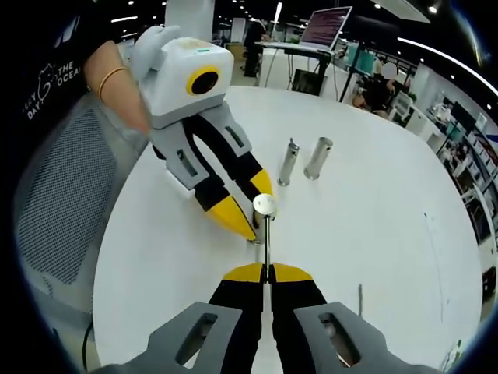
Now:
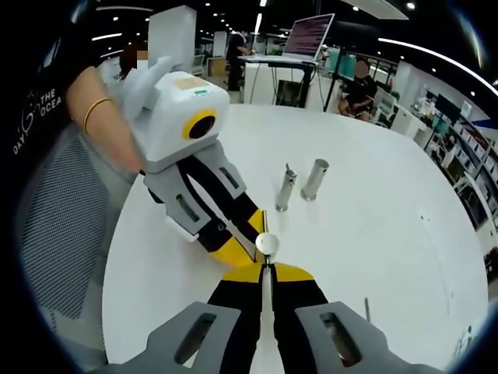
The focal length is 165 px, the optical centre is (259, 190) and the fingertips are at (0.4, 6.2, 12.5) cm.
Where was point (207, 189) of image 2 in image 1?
[211, 147]
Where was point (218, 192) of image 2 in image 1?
[221, 149]
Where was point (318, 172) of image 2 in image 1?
[322, 150]
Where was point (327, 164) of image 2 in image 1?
[331, 143]
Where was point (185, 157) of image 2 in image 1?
[190, 115]
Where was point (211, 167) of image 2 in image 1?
[216, 126]
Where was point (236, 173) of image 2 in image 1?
[241, 133]
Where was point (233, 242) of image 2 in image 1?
[230, 202]
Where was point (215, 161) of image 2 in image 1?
[221, 120]
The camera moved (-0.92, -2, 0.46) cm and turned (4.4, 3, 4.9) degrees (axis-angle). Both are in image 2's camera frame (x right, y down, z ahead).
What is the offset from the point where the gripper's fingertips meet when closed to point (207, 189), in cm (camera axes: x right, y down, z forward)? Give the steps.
Match in image 1: (211, 147)
Lens distortion: too large to triangulate
Estimated depth ≈ 16.2 cm
Right of the camera ≈ -5.3 cm
Down from the camera ≈ -0.1 cm
Offset = (right, down, depth) − fingertips = (-5.3, -0.1, 16.2) − (0.4, 6.2, 12.5) = (-5.7, -6.3, 3.7) cm
If I closed now, would that point be between the fingertips? no
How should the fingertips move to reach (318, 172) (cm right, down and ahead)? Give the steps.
Match in image 1: (322, 150)
Lens distortion: too large to triangulate
Estimated depth ≈ 20.1 cm
Right of the camera ≈ 7.7 cm
Down from the camera ≈ -2.3 cm
Offset = (right, down, depth) − fingertips = (7.7, -2.3, 20.1) − (0.4, 6.2, 12.5) = (7.3, -8.5, 7.6) cm
If I closed now, would that point be between the fingertips? no
